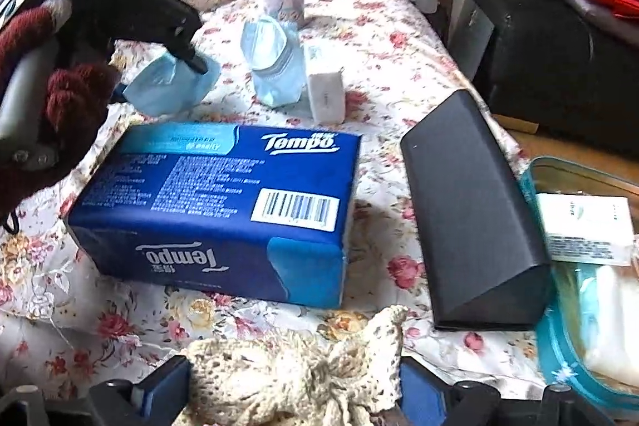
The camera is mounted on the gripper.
If someone slid the floral cloth at (57, 326) over to the blue Tempo tissue box at (211, 207), would it travel up or down in the frame? Answer: Up.
Measured against the blue Tempo tissue box at (211, 207), does the floral cloth at (57, 326) sit left or right in the frame? Answer: Left.
Measured against the floral cloth at (57, 326), does the light-blue face mask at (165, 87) sit left or right in the frame? Answer: Right.
On the screen, which way vertically is the blue Tempo tissue box at (211, 207) from the light-blue face mask? Up or down? Answer: Down.
